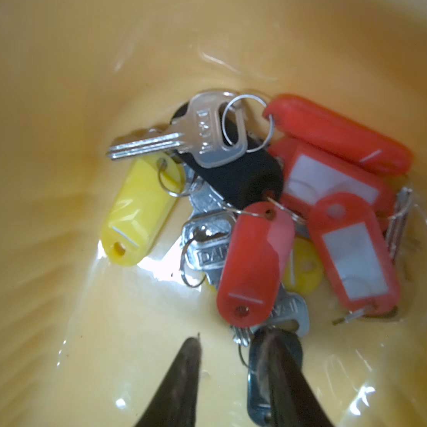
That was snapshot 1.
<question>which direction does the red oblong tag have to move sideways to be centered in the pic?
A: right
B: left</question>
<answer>B</answer>
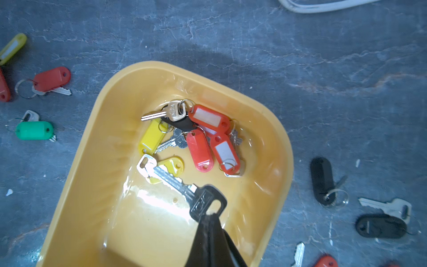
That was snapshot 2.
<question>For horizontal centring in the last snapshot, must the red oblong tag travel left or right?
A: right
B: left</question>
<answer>A</answer>
